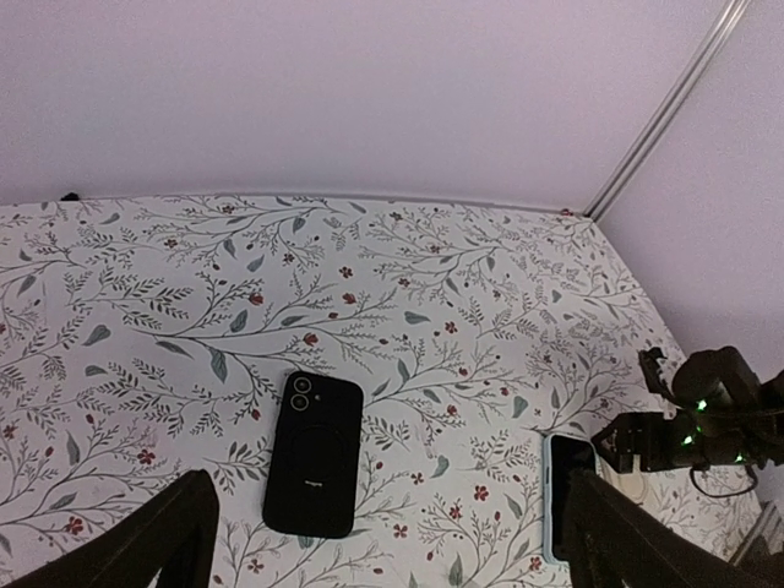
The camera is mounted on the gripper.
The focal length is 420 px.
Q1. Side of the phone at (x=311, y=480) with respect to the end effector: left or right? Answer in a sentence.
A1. The side of the gripper that the phone at (x=311, y=480) is on is the left.

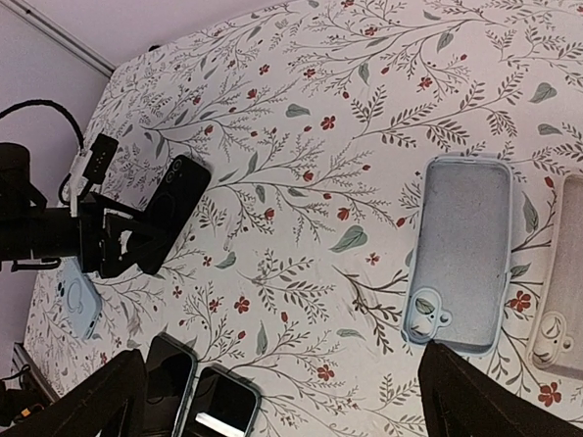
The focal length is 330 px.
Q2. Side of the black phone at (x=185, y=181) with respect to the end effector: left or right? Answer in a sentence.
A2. The side of the gripper that the black phone at (x=185, y=181) is on is the left.

